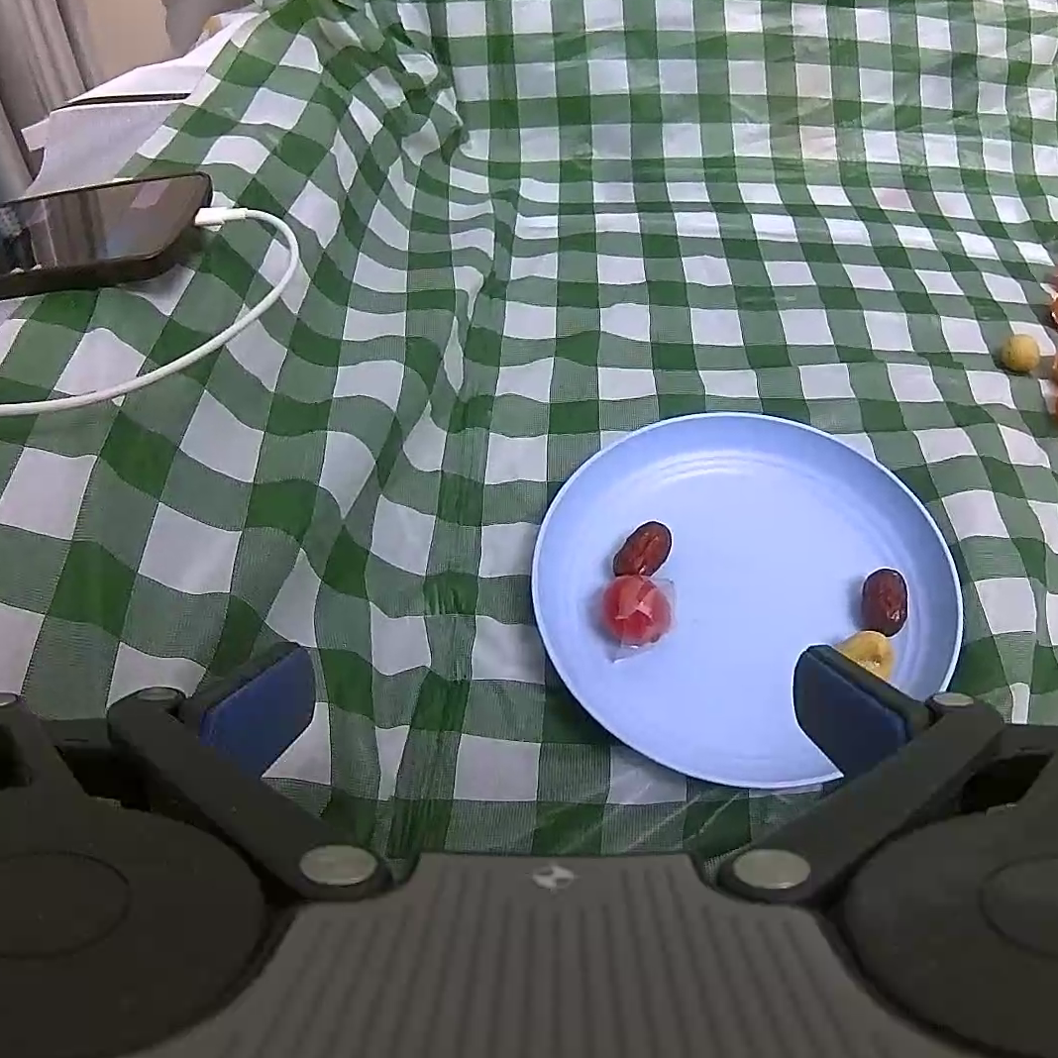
Verify: width of the red fruit near (638, 613) > 74 mm? Answer yes or no.
=> no
Which is closer to where the photo was taken from, the light blue plate or the red fruit near (638, 613)? Tell me briefly.
=> The nearer one is the red fruit.
Is the black phone nearer to the camera than the small yellow fruit near (1017, 354), or the other way round? Tell me briefly.
=> That's the black phone.
how far away is the red fruit near (638, 613) from the black phone near (115, 233)
Tell me briefly.
=> It's about 280 mm.
how far is it the light blue plate near (781, 519) to the small yellow fruit near (1017, 354)
Tell me briefly.
=> Somewhere around 240 mm.
